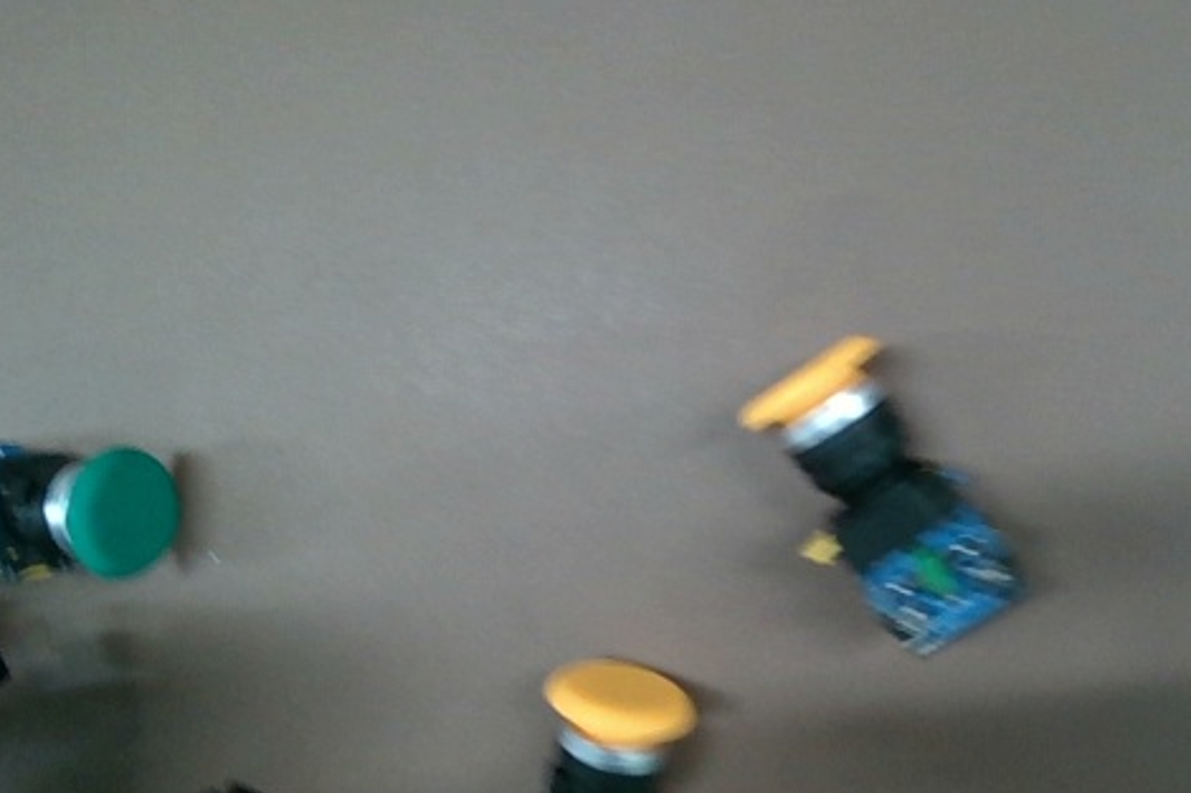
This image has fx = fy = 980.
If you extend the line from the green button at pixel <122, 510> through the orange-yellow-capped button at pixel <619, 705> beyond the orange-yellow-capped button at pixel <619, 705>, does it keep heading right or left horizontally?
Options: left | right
right

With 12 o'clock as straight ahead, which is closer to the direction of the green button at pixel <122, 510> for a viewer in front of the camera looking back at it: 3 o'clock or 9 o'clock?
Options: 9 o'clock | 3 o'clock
3 o'clock

